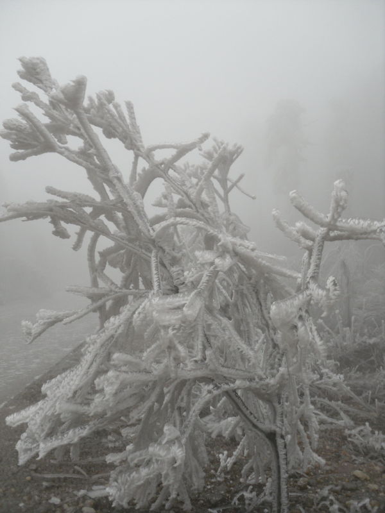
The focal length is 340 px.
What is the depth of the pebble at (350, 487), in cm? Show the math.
Edge pixels: (342, 487), (357, 486)
Real size ≈ 5.6 cm
Apparent size = √((357 − 342)² + (487 − 486)²) = 15 px
Depth = focal length × real size ÷ apparent size = 340 × 5.6 ÷ 15 = 126.9 cm
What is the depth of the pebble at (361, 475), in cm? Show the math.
Edge pixels: (353, 471), (368, 479)
Real size ≈ 7.0 cm
Apparent size = √((368 − 353)² + (479 − 471)²) = 17 px
Depth = focal length × real size ÷ apparent size = 340 × 7.0 ÷ 17 = 140.0 cm
